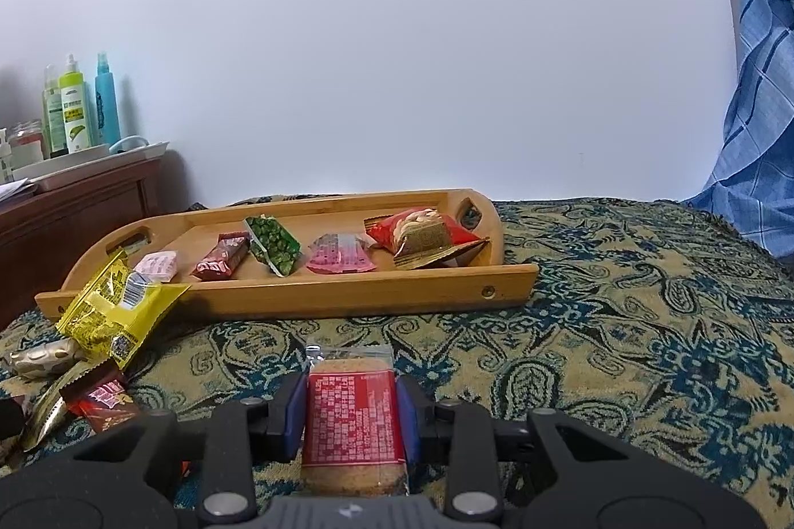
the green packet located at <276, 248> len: 51 mm.
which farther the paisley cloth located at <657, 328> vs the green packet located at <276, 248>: The green packet.
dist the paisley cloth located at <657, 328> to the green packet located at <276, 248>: 263 mm.
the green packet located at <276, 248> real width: 30 mm.
